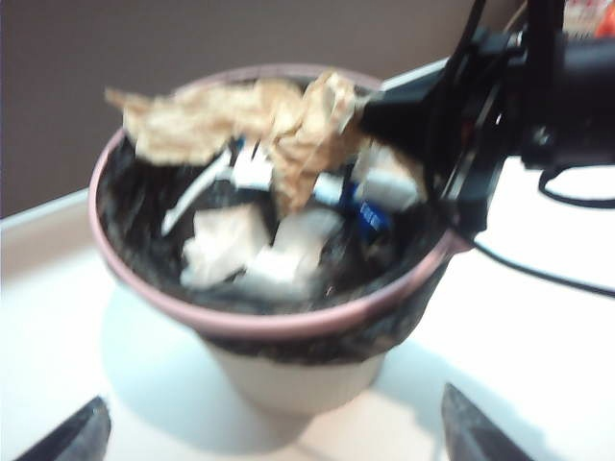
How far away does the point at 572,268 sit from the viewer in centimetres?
54.3

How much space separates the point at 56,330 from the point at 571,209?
680 mm

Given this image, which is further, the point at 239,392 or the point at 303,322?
the point at 239,392

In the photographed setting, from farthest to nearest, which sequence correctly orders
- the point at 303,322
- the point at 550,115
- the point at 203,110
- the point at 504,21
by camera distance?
the point at 504,21 > the point at 203,110 > the point at 303,322 > the point at 550,115

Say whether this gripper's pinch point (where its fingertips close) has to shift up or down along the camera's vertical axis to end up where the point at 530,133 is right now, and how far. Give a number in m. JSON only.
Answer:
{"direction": "up", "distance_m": 0.081}

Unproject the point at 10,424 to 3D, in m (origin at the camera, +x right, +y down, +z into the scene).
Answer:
(-0.315, 0.200, 0.448)

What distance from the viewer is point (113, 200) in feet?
0.942

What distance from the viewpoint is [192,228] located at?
0.986ft

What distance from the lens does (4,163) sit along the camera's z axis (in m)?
0.543

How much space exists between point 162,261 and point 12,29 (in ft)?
1.194

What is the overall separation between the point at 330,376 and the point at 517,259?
333 mm

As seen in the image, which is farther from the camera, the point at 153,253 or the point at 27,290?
the point at 27,290

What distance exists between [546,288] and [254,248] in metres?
0.397

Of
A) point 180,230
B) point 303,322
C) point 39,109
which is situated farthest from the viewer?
point 39,109

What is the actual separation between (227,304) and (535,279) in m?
0.438

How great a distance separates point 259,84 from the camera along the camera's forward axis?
1.133ft

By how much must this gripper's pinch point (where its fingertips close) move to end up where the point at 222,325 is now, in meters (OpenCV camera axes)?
(-0.039, 0.010, 0.130)

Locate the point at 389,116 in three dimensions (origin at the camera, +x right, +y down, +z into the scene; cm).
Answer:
(4.1, -6.3, 24.1)

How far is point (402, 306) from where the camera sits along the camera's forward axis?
241 mm

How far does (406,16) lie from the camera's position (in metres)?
0.703

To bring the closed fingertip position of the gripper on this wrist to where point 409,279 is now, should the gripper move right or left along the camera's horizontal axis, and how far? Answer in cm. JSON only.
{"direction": "right", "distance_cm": 6.1}

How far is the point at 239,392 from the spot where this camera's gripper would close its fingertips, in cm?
39.4

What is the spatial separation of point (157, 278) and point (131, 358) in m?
0.295

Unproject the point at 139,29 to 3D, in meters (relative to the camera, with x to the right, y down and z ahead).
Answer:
(-0.206, -0.237, 0.514)

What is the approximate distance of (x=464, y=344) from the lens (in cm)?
48.4

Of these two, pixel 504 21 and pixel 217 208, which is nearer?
pixel 217 208

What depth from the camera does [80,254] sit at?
0.588m
